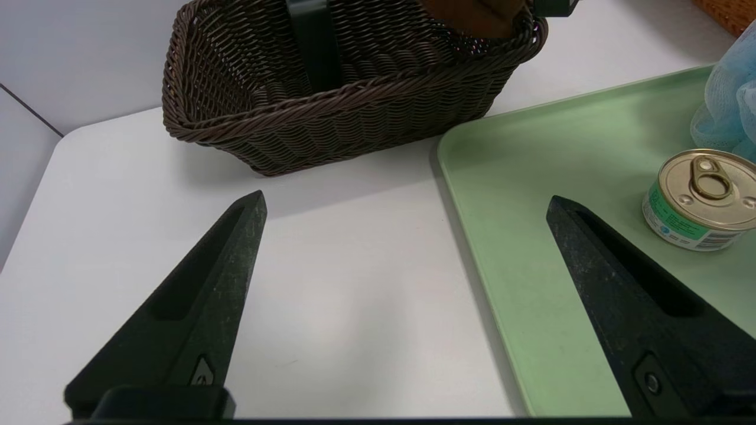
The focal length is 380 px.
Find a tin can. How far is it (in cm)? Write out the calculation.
Location: (699, 201)
Opposite edges: (699, 149), (699, 251)
Size in the image = 251 - 149 = 102 px
True size ~ 7.3 cm
Depth = focal length * true size / size in the image = 380 * 7.3 / 102 = 27.2 cm
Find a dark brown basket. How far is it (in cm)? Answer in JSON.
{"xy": [426, 75], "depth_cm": 26.9}
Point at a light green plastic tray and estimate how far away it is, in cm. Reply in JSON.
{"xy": [581, 148], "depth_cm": 33.1}
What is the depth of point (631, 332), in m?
0.082
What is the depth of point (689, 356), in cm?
6.6
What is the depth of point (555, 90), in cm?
37.8
